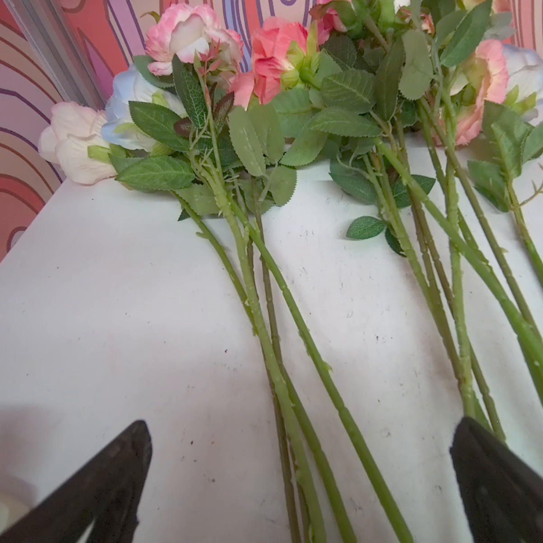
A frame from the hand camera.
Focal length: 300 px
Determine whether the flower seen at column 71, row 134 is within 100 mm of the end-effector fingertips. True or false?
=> false
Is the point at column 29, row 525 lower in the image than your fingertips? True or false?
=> true
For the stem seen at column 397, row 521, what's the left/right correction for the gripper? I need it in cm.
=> right 4.2 cm
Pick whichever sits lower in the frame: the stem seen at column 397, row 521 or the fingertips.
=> the stem seen at column 397, row 521
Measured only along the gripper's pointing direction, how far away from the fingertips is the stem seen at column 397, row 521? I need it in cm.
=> 0.6 cm
